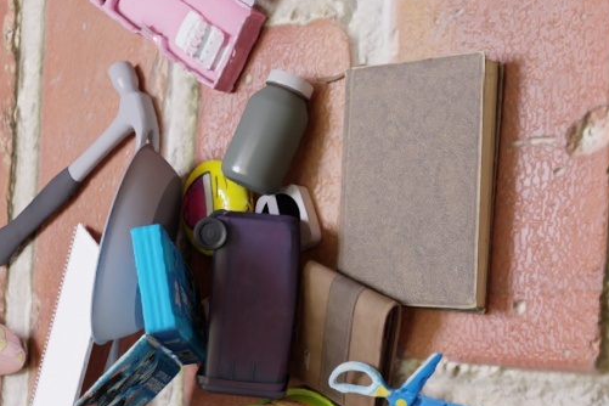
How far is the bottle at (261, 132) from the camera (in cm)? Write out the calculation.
Edge pixels: (296, 75), (245, 188)
Physical size ≈ 11.5 cm
Size in the image = √((296 - 245)² + (188 - 75)²) = 124 px
Focal length ≈ 1120 px
Depth = focal length × physical size / size in the image = 1120 × 11.5 / 124 = 103.9 cm
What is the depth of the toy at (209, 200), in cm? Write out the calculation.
Edge pixels: (185, 232), (250, 192)
Physical size ≈ 7.5 cm
Size in the image = √((250 - 185)² + (232 - 192)²) = 76 px
Depth = focal length × physical size / size in the image = 1120 × 7.5 / 76 = 110.5 cm
